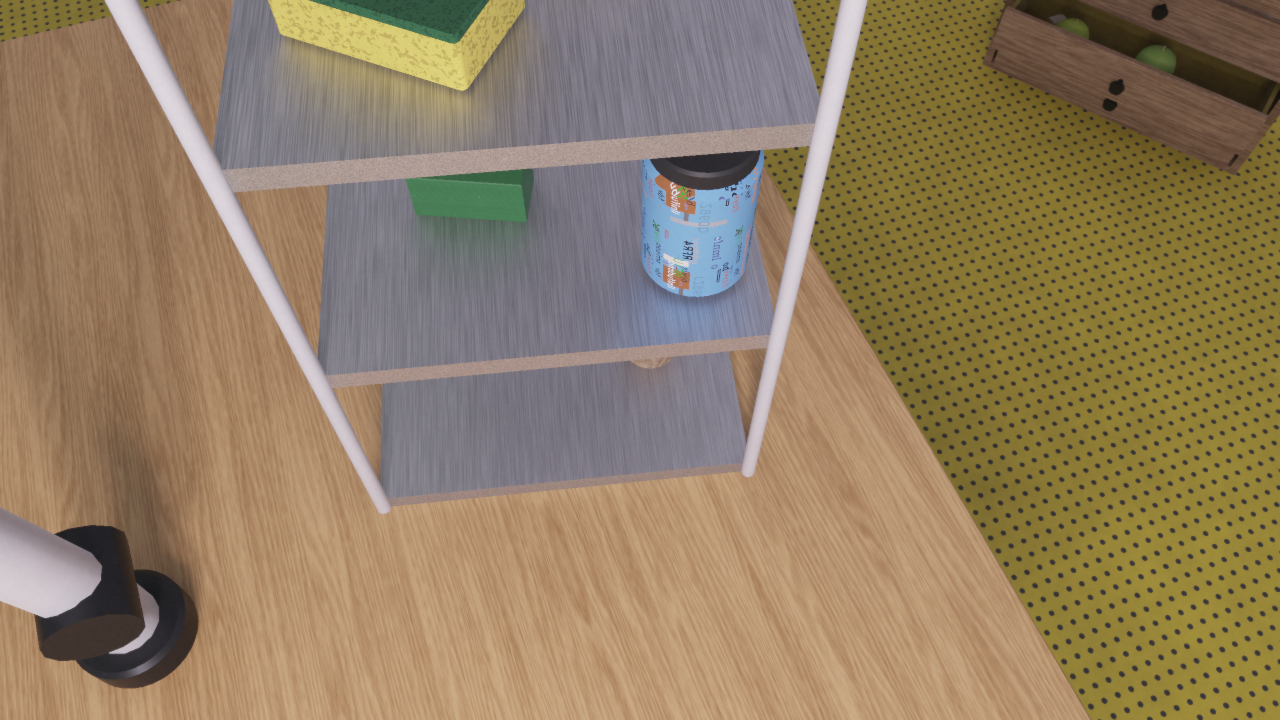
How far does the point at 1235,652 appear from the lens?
1536 millimetres

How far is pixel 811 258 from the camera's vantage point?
3.244ft

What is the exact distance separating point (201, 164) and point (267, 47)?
0.306 feet

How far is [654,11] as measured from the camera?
1.843 feet

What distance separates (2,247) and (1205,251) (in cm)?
192.3

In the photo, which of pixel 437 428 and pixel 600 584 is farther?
pixel 437 428

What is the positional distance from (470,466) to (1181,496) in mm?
1312

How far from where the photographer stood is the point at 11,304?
3.132 ft

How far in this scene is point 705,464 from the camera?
85.6 cm

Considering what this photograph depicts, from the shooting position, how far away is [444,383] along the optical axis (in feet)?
2.935

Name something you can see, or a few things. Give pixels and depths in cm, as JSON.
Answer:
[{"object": "jar", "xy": [699, 219], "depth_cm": 62.6}]

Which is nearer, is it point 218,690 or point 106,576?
point 106,576

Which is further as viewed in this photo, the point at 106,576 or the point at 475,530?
the point at 475,530

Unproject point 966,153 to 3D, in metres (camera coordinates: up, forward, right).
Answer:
(0.413, 2.052, 0.653)

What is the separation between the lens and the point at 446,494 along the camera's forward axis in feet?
2.770

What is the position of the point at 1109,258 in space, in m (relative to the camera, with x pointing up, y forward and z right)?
(0.190, 1.917, 0.877)

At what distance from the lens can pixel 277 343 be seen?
93.4 centimetres

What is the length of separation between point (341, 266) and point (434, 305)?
7.5 centimetres
